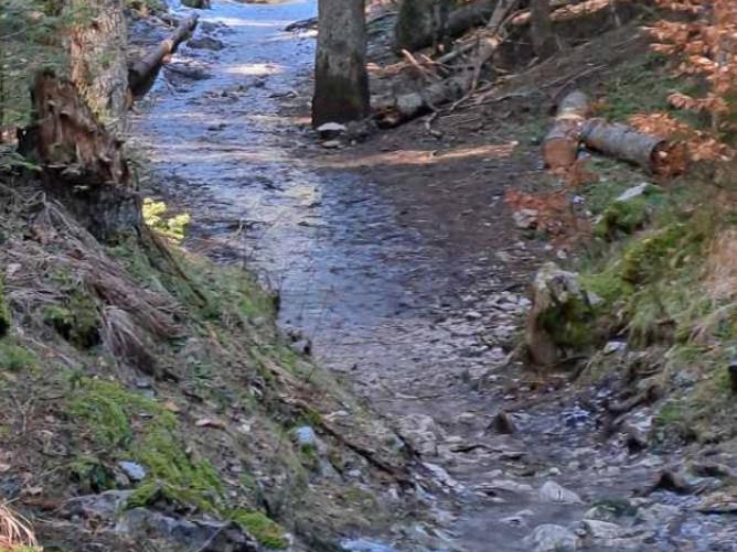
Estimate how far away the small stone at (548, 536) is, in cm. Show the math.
Endpoints: (529, 534), (578, 543)
True size ≈ 21.3 cm
Apparent size = √((578 - 529)² + (543 - 534)²) = 50 px
Focal length ≈ 1360 px
Distance from the camera = focal length · true size / apparent size = 1360 · 21.3 / 50 = 579.4 cm
